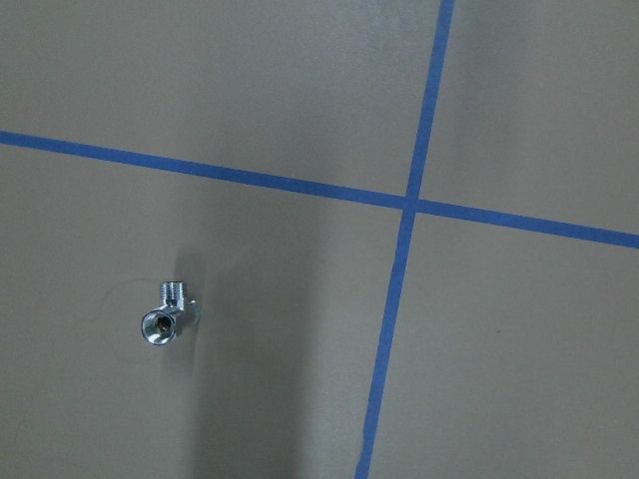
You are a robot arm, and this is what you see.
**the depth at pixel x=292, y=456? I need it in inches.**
14.3 inches

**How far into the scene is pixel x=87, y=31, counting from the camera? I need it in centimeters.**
36.8 centimeters

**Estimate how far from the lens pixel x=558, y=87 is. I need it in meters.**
0.340 meters

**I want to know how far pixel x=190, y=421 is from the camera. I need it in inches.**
14.6 inches

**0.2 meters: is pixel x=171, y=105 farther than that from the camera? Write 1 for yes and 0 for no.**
1

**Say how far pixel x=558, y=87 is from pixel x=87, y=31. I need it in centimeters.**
36.8 centimeters

